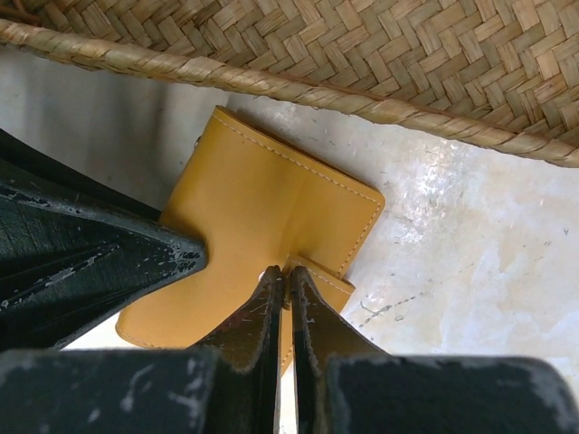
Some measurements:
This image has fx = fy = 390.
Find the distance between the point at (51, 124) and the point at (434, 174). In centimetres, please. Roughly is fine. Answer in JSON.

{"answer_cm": 16}

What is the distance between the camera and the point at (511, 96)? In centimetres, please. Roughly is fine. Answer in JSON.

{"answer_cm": 14}

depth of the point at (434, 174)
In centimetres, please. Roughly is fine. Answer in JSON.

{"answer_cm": 16}

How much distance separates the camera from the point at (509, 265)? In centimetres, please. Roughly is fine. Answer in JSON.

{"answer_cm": 16}

